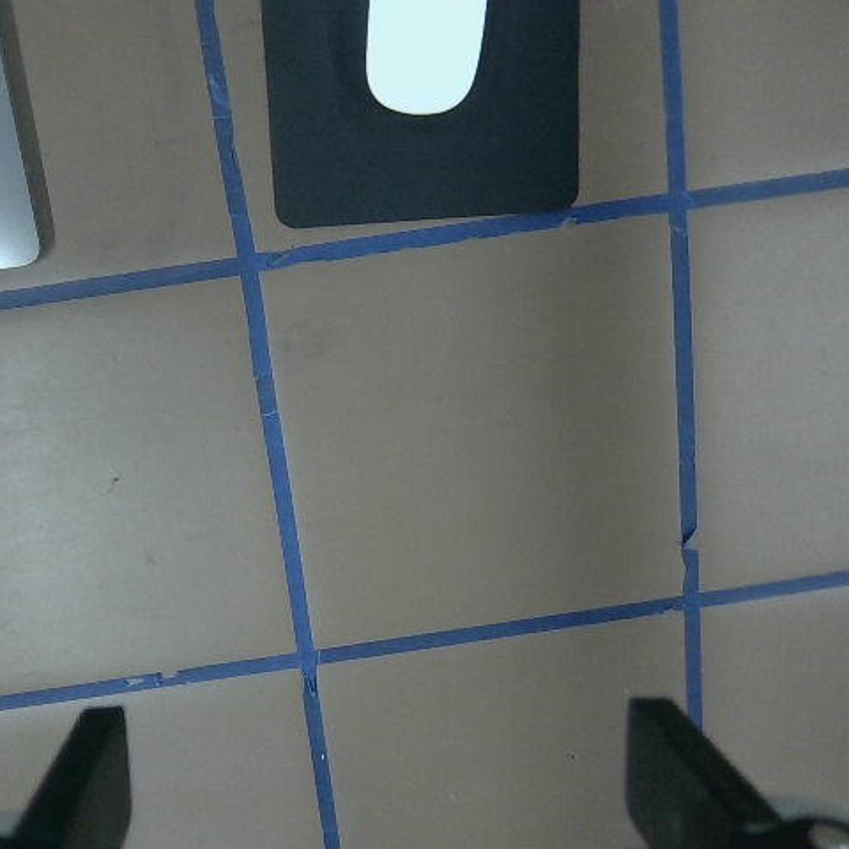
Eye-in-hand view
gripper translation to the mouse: 4.4 centimetres right, then 22.1 centimetres up, then 28.1 centimetres forward
